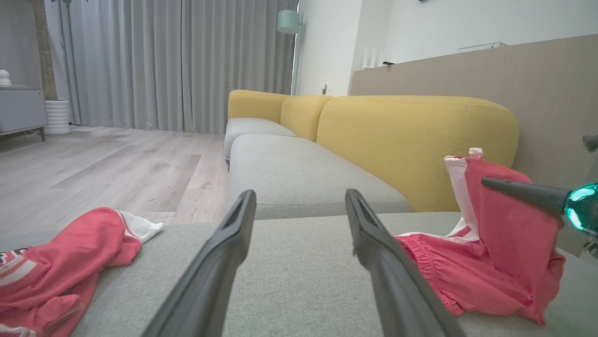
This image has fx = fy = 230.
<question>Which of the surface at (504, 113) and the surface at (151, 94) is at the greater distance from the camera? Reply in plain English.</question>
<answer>The surface at (151, 94) sits farther back.</answer>
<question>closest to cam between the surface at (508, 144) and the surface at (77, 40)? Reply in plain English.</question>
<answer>Looks like the surface at (508, 144).</answer>
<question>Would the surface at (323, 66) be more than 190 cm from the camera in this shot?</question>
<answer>Yes.</answer>
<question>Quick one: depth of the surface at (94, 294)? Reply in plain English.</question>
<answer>It's roughly 23.1 cm from the lens.</answer>
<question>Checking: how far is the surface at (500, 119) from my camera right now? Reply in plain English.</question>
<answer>I'd estimate 68.4 cm.</answer>
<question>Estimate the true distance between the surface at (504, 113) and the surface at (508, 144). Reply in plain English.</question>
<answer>10.2 cm</answer>
